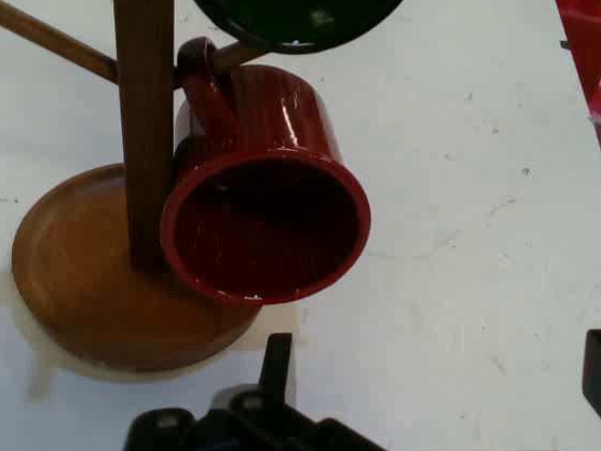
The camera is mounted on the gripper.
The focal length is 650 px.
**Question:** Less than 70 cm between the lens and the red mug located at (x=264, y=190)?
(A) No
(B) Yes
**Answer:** B

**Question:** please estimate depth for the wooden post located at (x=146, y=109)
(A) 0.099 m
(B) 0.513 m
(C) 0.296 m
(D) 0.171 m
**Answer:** C

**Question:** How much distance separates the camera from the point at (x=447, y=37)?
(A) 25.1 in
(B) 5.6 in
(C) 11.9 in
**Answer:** A

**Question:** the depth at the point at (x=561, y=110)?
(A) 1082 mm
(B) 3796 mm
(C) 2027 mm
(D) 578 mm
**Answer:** D

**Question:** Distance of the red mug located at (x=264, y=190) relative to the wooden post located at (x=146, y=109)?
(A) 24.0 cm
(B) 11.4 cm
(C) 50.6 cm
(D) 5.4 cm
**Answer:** B

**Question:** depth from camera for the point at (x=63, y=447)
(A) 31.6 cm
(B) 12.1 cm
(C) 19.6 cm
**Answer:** A

